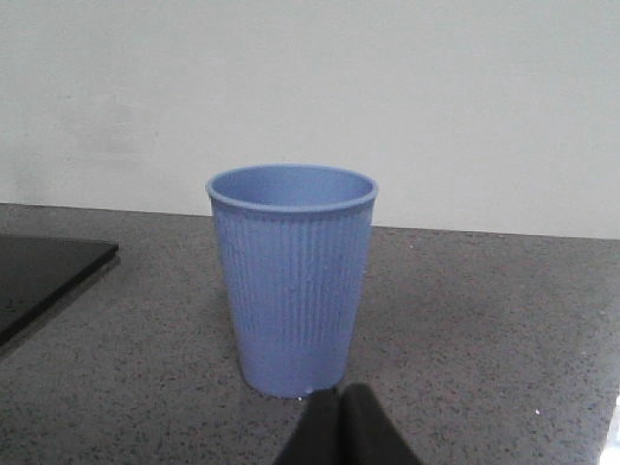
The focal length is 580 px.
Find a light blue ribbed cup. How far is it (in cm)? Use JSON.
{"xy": [291, 222], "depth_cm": 24.1}
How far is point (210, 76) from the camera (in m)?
0.528
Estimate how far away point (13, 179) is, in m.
0.580
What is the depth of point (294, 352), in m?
0.278
